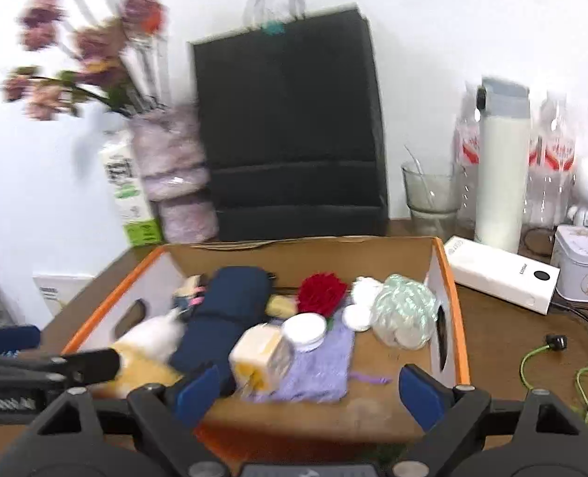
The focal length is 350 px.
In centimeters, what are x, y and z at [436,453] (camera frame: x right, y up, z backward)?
(2.8, -4.2, -5.5)

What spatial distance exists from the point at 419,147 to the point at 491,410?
48.8 cm

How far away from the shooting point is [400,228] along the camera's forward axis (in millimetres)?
520

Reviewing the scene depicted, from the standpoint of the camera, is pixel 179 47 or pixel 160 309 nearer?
pixel 160 309

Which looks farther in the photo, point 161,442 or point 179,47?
point 179,47

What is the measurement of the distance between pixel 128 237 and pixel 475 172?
2.009ft

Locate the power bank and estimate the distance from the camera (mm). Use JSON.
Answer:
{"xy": [501, 279], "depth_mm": 322}

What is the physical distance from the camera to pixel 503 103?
30.9 cm

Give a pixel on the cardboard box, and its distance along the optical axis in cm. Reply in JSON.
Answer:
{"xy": [446, 277], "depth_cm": 27.0}

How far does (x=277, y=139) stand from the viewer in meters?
0.456

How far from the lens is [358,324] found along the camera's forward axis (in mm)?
319

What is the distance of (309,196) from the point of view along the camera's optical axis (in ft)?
1.562

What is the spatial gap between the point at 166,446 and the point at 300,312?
0.288 meters

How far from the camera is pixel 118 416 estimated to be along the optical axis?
0.073 m

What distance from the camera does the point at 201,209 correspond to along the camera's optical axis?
22.41 inches

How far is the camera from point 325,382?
0.861 feet

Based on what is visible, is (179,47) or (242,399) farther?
(179,47)

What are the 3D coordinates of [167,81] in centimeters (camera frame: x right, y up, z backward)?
(-23.2, 29.5, -56.6)

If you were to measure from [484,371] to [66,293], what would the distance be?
122.3cm
